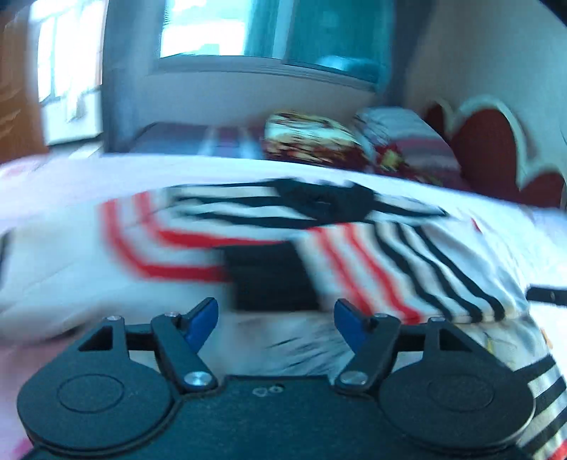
Can you tell me whether the spot at pixel 477,394 or the spot at pixel 411,120 is closer to the camera? -> The spot at pixel 477,394.
Is the spot at pixel 60,321 at a shallower depth than the spot at pixel 310,289? -> Yes.
Which one is closer to the lens, the spot at pixel 330,241 or the spot at pixel 414,188, in this image? -> The spot at pixel 330,241.
What is the direct line distance between the spot at pixel 414,188 and the spot at pixel 330,241? -> 283 mm.
Tell me the distance from the camera to the spot at pixel 234,329. -> 161 mm.
